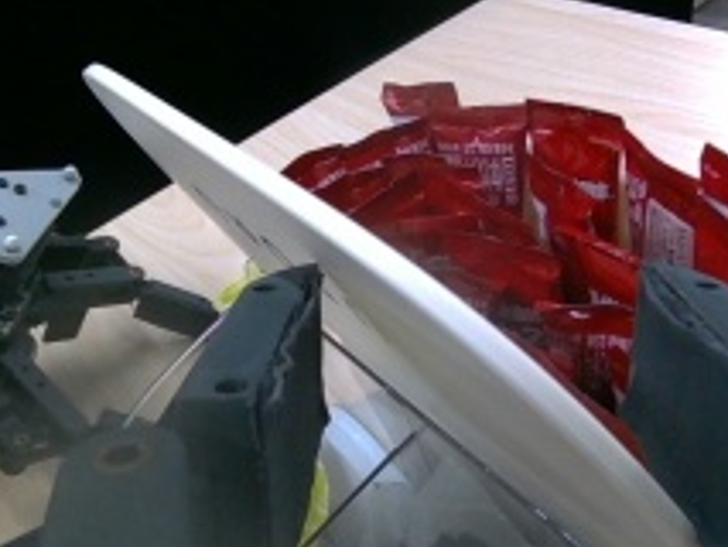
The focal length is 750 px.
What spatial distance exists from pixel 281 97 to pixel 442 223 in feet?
2.798

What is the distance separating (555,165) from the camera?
18.3 cm

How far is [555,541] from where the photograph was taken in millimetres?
153

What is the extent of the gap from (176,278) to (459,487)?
32.4cm

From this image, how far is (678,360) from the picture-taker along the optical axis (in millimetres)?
86

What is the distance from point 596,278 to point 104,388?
315 mm

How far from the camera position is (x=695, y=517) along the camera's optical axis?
83mm

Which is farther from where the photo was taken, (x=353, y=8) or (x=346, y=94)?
(x=353, y=8)

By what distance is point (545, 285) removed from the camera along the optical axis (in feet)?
0.512

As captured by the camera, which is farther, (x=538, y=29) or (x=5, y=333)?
(x=538, y=29)

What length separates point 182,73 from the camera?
0.901 metres

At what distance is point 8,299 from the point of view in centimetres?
31.8

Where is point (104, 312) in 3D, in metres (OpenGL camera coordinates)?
(-0.153, -0.023, -0.451)

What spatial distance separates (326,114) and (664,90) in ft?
0.793

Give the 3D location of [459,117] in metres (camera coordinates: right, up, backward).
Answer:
(0.026, 0.042, -0.199)

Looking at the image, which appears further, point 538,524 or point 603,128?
point 603,128

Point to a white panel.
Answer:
[377, 292]

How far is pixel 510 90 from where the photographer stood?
0.512m
